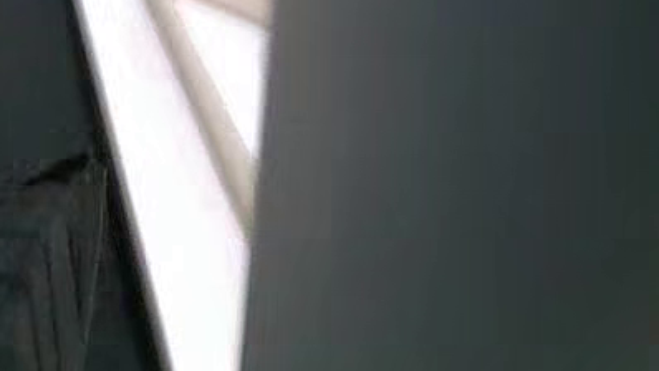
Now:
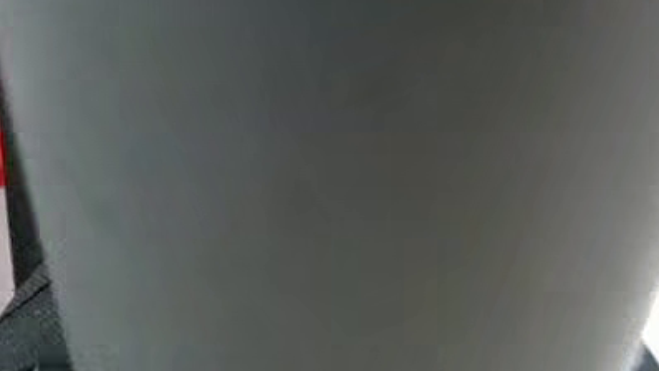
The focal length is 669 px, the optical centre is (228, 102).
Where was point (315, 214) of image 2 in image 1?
out of view
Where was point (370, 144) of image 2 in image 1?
out of view
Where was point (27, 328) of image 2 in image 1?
on the gripper
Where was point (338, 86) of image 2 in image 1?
out of view
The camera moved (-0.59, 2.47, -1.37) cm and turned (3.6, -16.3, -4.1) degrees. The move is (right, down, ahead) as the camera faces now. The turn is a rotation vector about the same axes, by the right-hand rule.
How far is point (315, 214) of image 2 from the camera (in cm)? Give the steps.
Match in image 1: out of view, so can't triangulate
Depth ≈ 4.6 cm
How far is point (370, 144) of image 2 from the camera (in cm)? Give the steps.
Match in image 1: out of view, so can't triangulate
Depth ≈ 4.3 cm
